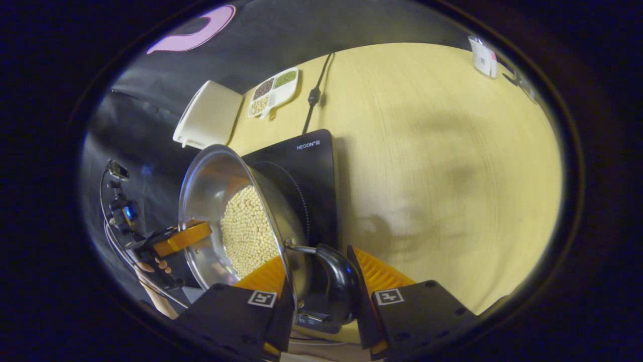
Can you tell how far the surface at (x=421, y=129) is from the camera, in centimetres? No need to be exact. Estimated at 19 centimetres.
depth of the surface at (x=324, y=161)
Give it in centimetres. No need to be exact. 19 centimetres.
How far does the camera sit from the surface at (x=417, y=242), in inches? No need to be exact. The surface at (x=417, y=242) sits about 7 inches away.
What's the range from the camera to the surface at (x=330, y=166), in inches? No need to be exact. Maybe 8 inches.
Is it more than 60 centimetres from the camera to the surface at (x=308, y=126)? No.
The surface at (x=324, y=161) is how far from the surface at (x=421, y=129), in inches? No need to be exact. Roughly 6 inches in a straight line.
